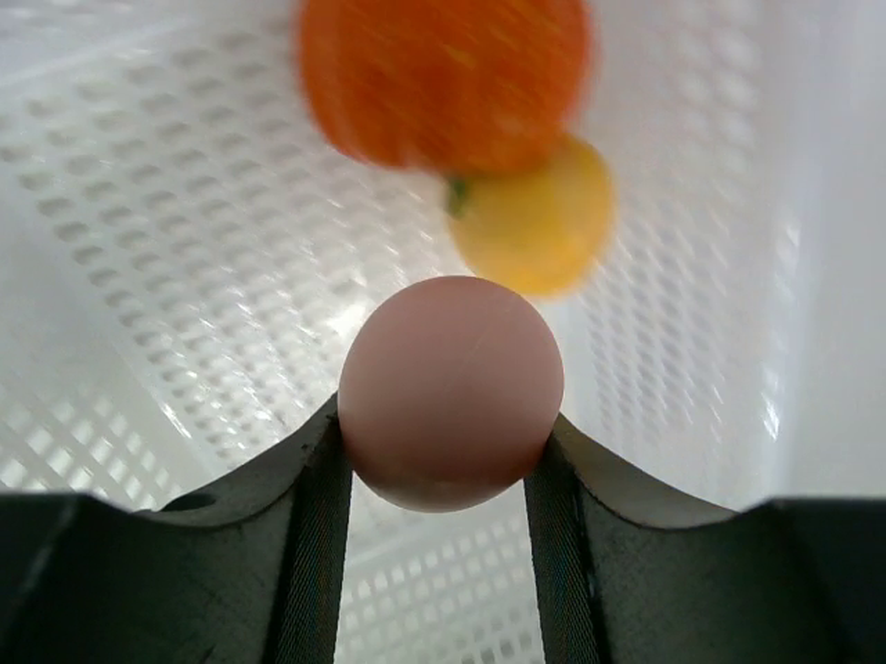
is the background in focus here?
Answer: No, the background is blurry.
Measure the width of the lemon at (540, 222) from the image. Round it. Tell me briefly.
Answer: About 6 cm across.
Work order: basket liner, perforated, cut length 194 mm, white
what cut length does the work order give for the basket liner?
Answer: The cut length is listed as 194 mm.
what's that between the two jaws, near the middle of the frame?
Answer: It's a smooth, rounded, pinkish-brown object that looks like an egg.
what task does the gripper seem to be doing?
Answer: picking or placing an item at a basket
